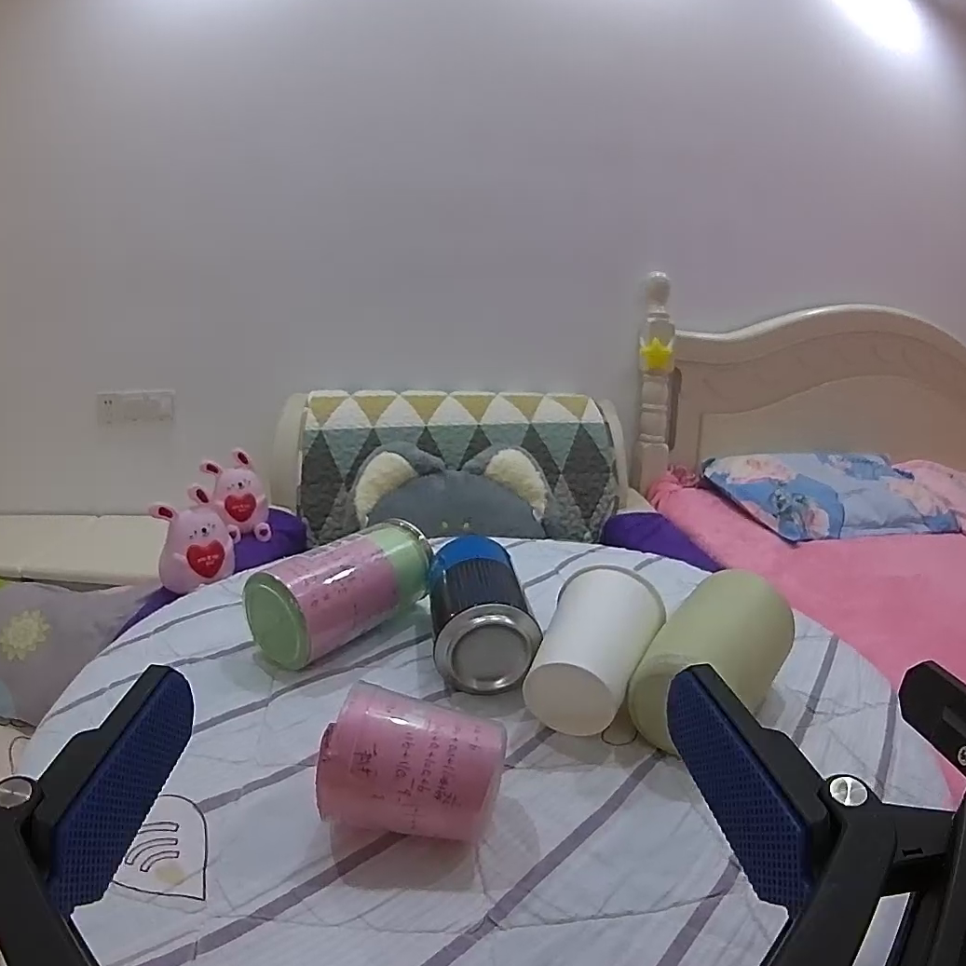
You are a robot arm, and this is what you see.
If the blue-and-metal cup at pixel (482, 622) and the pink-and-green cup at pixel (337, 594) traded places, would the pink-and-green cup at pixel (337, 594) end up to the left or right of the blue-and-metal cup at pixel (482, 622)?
right
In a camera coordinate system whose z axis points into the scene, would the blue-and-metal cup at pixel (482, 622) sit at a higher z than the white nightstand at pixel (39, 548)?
no
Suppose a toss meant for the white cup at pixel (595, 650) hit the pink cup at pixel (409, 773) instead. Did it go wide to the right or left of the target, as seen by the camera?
left
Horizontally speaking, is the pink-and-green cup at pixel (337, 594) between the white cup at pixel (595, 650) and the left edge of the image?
yes
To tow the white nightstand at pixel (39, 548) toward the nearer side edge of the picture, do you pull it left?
yes
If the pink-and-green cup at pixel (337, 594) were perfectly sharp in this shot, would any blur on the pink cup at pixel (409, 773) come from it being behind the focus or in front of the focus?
in front of the focus
